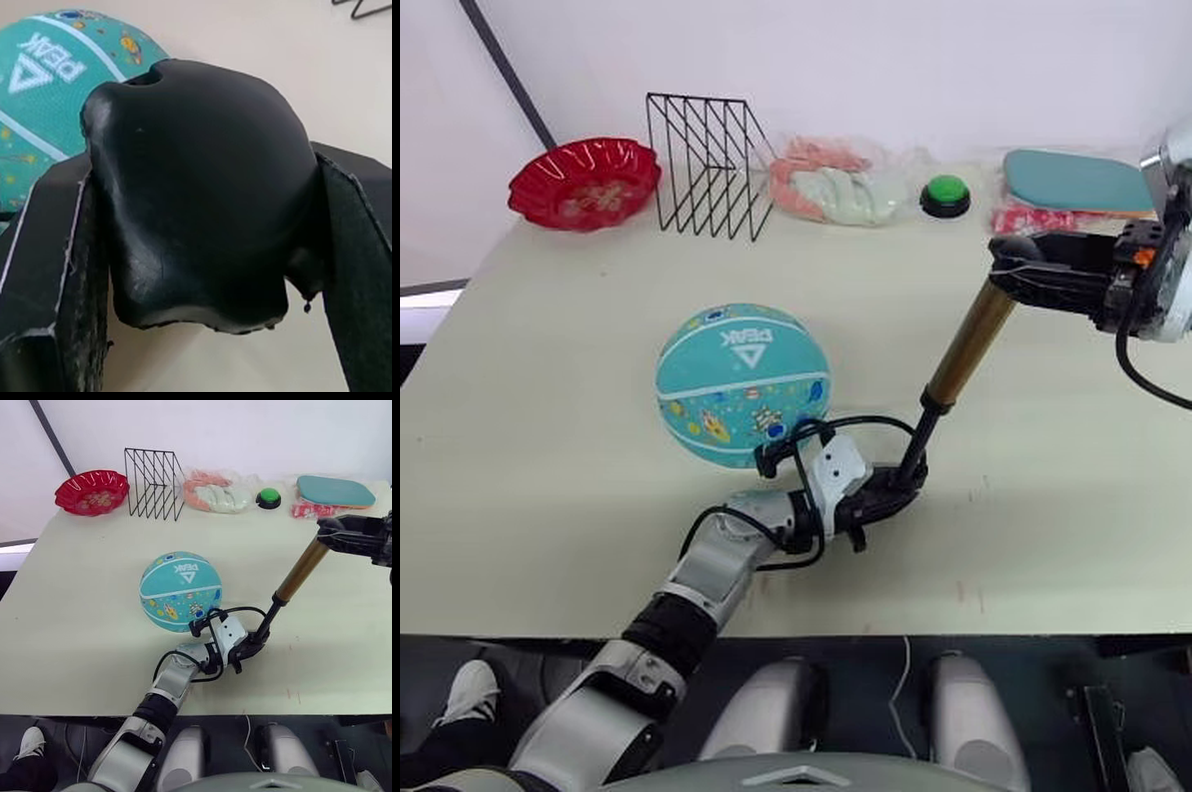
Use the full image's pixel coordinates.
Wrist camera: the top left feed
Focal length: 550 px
**Question:** Work out how far the black T-handle seen at <194, 194> is from the camera's viewpoint. Reply in plain English.
**Answer:** That's 78 mm.

**Question:** How wide do my fingers need to spread to hold the black T-handle seen at <194, 194>? Reply in plain English.
**Answer:** The black T-handle seen at <194, 194>: about 33 mm.

